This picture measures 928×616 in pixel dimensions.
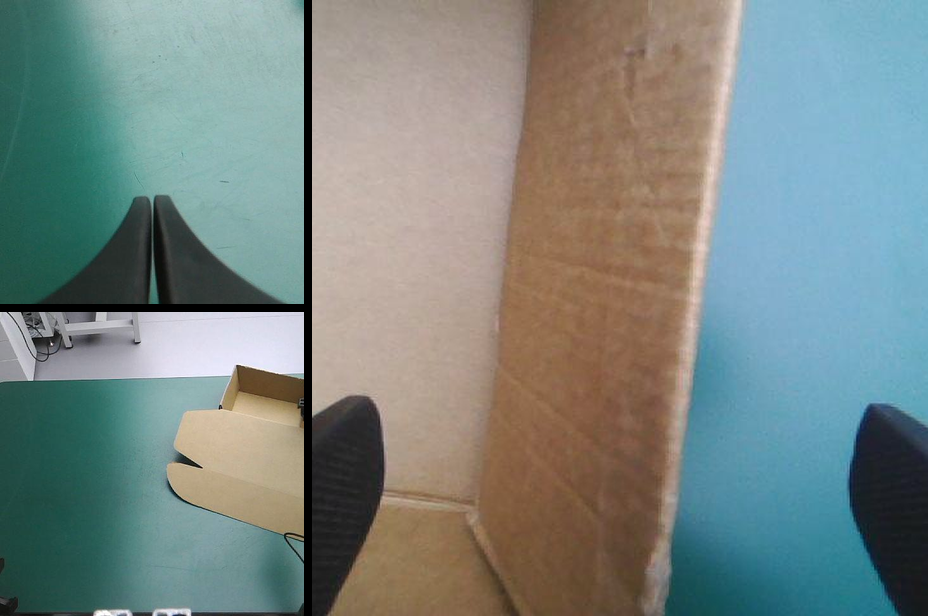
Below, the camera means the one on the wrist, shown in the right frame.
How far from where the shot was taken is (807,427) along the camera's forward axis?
0.725 ft

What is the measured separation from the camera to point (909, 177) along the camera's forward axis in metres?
0.214

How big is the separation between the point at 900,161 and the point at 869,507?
0.452ft

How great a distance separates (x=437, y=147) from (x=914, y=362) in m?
0.175

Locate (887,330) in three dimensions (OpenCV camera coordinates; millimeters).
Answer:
(91, 8, 219)

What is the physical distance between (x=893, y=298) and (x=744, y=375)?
57 millimetres

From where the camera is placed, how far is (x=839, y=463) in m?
0.223

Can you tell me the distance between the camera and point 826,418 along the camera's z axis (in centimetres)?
22.1

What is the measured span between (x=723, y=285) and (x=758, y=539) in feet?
0.286

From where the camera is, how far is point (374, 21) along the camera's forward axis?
196 millimetres

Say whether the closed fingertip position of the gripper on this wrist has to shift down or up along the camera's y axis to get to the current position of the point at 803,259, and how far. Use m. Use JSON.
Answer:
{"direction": "up", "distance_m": 0.043}

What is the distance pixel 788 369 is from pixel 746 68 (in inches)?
4.01

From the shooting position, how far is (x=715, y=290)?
0.214 meters

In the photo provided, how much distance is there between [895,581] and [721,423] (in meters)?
0.110

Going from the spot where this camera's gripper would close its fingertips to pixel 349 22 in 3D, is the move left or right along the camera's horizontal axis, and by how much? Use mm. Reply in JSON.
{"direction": "left", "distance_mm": 85}

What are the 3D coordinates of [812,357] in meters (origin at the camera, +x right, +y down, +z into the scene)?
(0.066, 0.017, 0.219)

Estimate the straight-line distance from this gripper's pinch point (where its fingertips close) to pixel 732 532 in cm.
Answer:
11.6

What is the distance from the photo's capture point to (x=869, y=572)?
0.224 meters

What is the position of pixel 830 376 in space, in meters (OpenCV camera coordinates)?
(0.072, 0.023, 0.220)

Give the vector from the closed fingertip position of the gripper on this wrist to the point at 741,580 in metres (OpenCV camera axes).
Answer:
(0.041, 0.066, 0.099)

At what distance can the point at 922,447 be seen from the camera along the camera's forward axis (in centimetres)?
10.2

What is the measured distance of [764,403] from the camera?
0.219 metres
